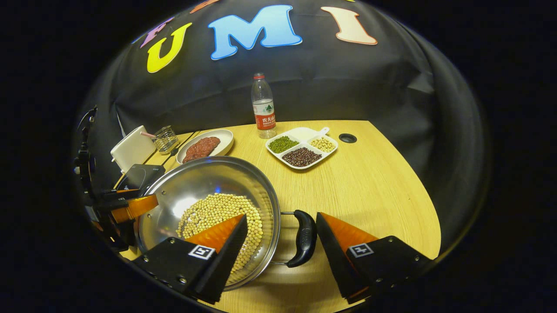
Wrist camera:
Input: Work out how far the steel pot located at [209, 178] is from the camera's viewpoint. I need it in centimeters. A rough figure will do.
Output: Approximately 25cm.
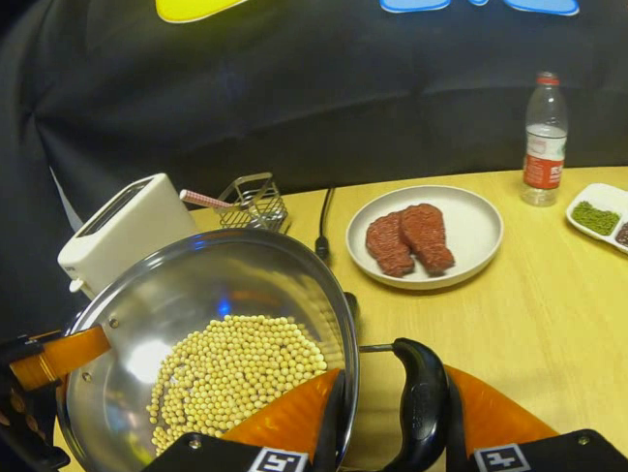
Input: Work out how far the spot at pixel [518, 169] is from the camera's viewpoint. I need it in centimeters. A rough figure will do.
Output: Approximately 47cm.
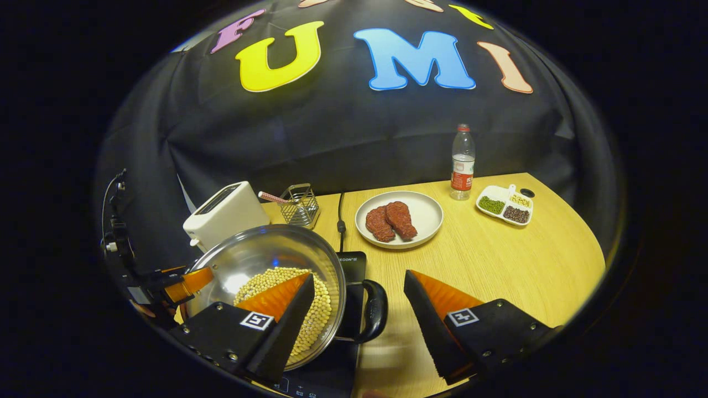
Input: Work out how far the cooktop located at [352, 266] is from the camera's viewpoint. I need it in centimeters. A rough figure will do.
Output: Approximately 25cm.
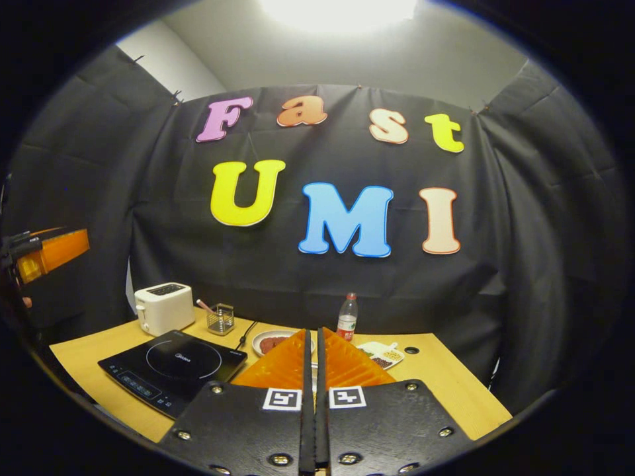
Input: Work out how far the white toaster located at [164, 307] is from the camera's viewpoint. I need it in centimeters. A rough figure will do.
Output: Approximately 49cm.
